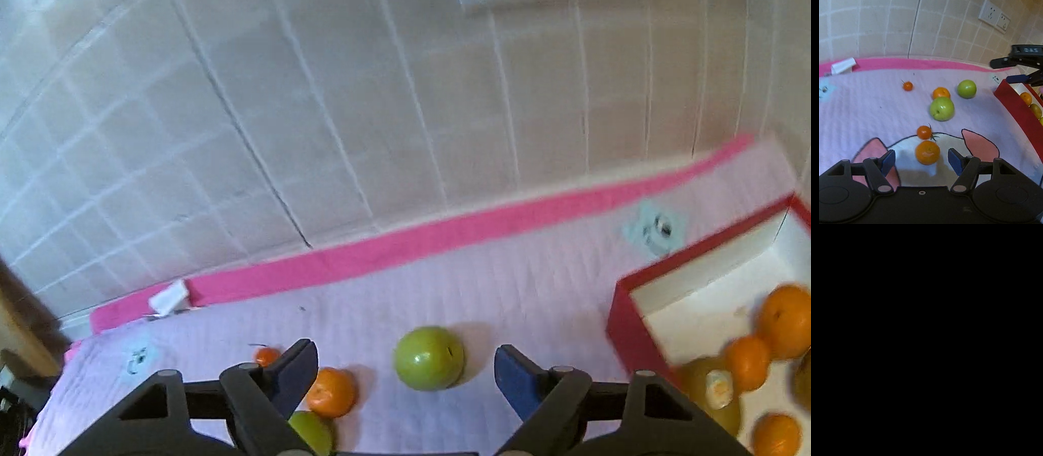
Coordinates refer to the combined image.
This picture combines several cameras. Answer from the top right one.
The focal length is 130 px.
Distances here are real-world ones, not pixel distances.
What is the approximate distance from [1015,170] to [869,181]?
0.10m

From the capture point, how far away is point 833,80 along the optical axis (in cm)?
24.5

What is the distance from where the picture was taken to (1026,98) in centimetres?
39.9

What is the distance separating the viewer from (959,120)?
0.935 feet

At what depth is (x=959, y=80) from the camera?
389 millimetres

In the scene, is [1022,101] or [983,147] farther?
[1022,101]

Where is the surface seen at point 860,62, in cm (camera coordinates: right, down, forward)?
(-18.3, -13.5, 28.4)

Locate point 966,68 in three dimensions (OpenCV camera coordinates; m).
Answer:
(0.134, -0.163, 0.443)

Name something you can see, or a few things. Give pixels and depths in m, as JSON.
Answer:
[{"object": "cloth", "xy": [852, 112], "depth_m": 0.215}, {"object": "small tomato", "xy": [924, 132], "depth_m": 0.205}, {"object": "mandarin", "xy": [927, 152], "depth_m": 0.174}]

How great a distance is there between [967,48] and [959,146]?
0.36m

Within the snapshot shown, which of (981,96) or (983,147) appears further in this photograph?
(981,96)

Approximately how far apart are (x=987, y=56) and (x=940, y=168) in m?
0.50

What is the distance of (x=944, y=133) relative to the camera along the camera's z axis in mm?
242

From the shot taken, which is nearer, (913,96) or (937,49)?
(913,96)

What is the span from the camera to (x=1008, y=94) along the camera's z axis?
0.35 metres

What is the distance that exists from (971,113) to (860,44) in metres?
0.34

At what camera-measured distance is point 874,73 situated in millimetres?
299

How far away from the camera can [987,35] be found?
0.39 meters
